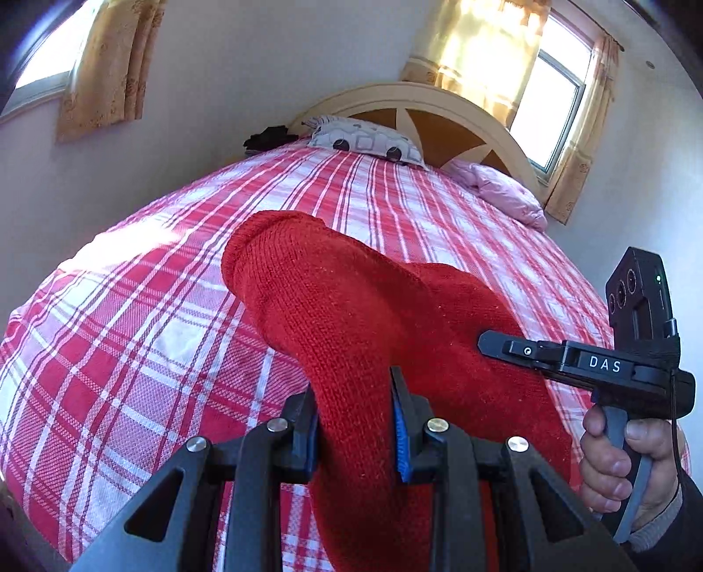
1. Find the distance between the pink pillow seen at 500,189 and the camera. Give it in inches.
Approximately 44.9 inches.
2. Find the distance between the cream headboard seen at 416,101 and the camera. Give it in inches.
Approximately 50.0 inches.
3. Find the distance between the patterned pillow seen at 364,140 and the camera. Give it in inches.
Approximately 42.4 inches.
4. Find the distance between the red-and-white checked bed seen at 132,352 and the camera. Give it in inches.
Approximately 6.4 inches.
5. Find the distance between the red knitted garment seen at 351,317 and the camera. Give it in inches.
Approximately 4.4 inches.
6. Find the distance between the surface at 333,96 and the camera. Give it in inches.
Approximately 51.2 inches.
